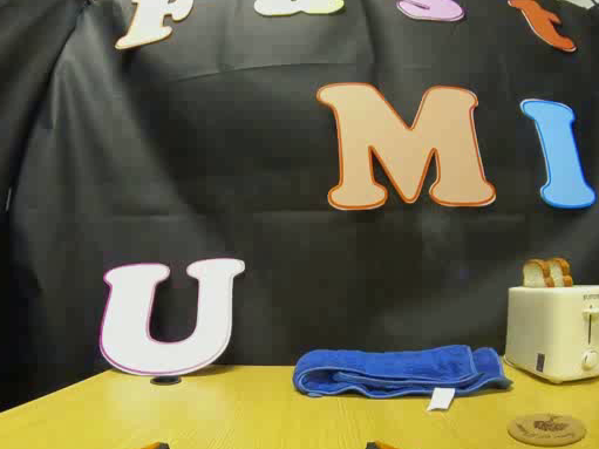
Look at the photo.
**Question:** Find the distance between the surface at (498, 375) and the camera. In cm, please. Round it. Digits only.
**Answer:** 50

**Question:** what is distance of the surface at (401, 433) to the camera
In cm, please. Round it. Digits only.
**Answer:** 35

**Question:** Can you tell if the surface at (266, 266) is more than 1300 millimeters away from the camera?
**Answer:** no

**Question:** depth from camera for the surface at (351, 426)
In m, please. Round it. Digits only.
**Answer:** 0.38

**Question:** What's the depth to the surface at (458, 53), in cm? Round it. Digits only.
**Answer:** 83

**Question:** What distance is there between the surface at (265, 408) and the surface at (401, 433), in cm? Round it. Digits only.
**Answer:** 19

